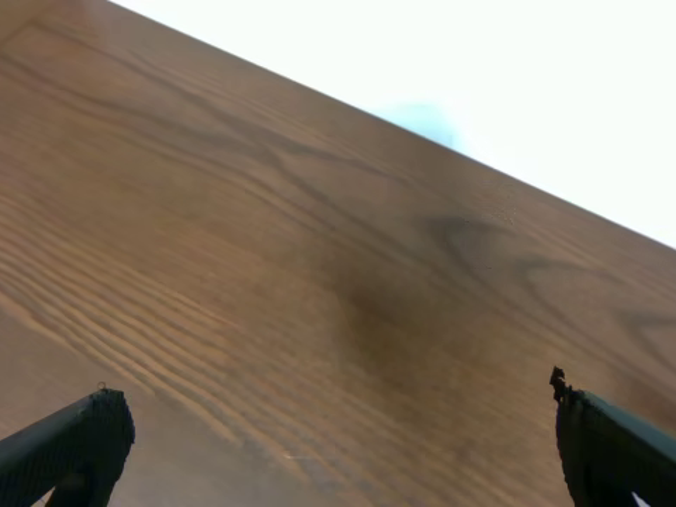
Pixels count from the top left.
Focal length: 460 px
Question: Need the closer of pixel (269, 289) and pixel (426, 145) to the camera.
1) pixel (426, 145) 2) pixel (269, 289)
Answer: 2)

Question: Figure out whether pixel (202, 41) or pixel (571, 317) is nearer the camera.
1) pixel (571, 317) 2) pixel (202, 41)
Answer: 1)

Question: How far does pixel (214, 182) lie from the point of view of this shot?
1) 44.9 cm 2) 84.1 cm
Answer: 1)

